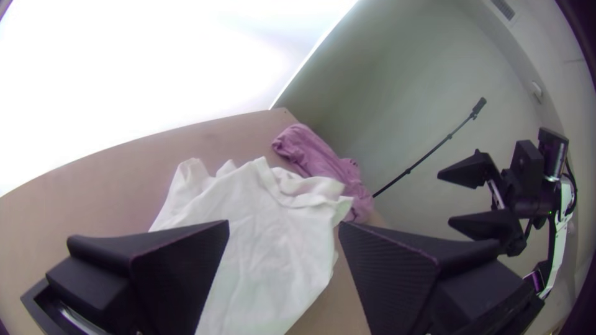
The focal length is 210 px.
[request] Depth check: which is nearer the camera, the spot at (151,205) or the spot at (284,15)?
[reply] The spot at (151,205).
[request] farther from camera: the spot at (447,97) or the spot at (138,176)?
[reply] The spot at (447,97).
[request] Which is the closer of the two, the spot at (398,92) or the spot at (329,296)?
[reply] The spot at (329,296).
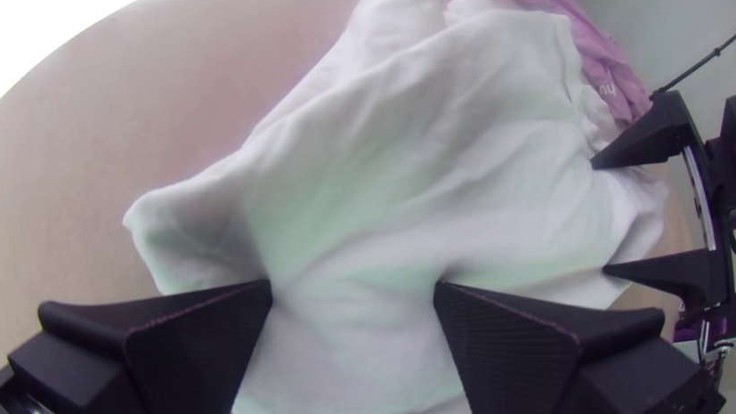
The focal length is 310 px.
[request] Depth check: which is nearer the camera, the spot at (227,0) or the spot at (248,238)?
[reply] The spot at (248,238).
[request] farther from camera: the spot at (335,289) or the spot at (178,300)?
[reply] The spot at (335,289).
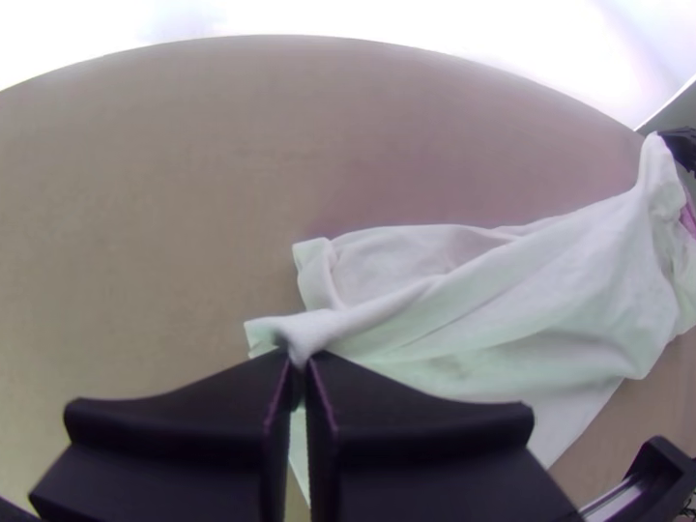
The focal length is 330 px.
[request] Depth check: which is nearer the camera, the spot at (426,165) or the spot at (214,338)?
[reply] The spot at (214,338).
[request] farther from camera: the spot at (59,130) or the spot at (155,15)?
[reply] The spot at (155,15).
